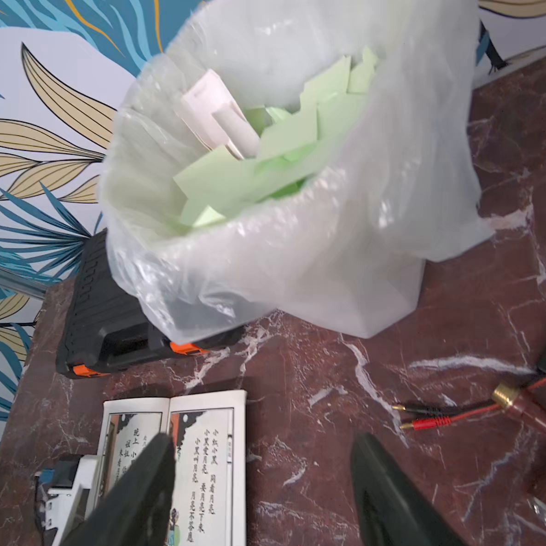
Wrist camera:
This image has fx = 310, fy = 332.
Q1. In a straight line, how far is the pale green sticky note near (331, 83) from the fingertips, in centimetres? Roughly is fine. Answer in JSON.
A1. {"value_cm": 27}

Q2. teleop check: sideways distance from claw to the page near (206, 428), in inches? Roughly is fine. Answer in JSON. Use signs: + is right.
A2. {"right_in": -3}

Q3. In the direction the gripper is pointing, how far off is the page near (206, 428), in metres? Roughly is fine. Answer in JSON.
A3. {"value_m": 0.23}

